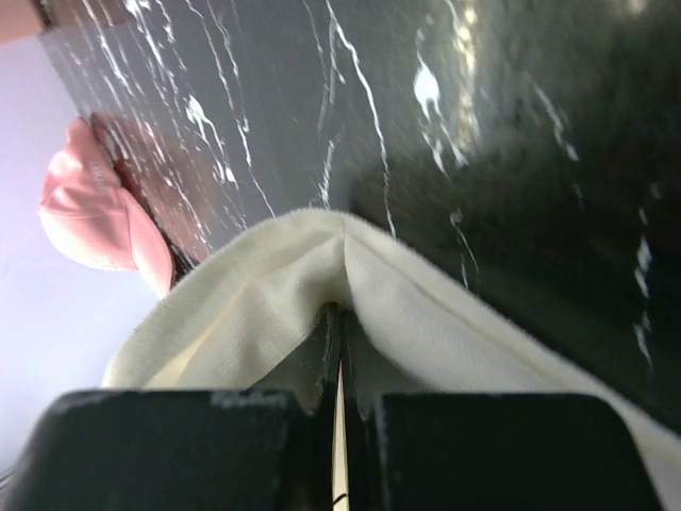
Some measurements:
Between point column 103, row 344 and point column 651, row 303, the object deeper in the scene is point column 103, row 344.
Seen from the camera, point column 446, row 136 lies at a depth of 8 centimetres.
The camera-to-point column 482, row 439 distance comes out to 3 centimetres.
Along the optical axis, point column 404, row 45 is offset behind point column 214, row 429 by 4 centimetres.
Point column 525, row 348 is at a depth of 9 centimetres.
